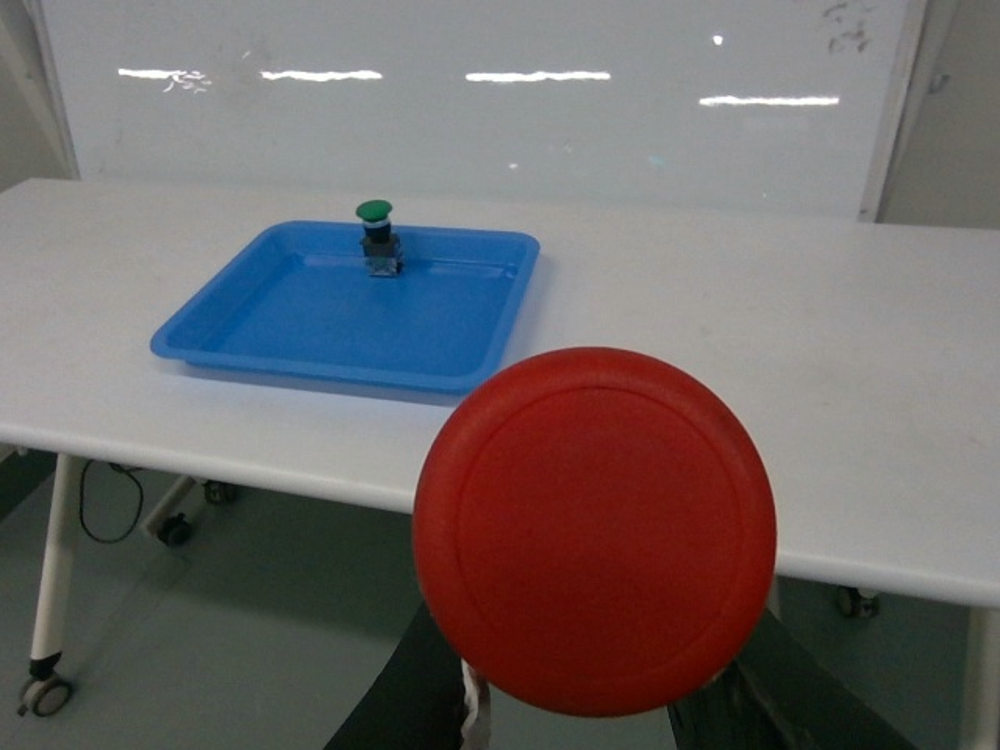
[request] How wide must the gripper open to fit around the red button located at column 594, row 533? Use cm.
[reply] Something like 3.7 centimeters.
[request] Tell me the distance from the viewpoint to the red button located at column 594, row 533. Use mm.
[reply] Approximately 63 millimeters.
